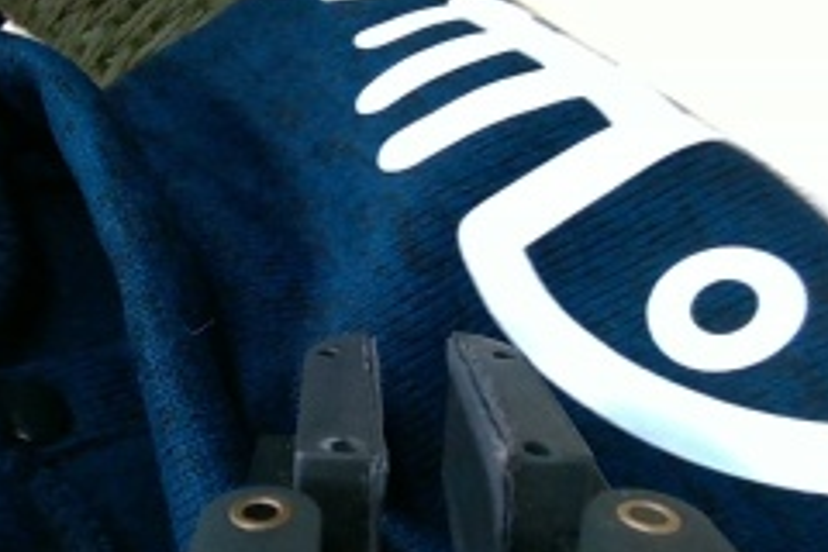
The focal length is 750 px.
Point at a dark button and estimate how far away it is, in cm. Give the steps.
Location: (32, 401)
Edges: (5, 412), (70, 412)
Span in the image = 70 − 5 = 65 px
True span ≈ 1.4 cm
Distance = focal length × true span ÷ span in the image = 750 × 1.4 ÷ 65 = 16.2 cm
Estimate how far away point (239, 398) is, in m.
0.152
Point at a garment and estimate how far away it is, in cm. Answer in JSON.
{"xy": [550, 201], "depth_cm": 13.9}
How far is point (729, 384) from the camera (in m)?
0.107
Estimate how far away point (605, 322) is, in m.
0.123
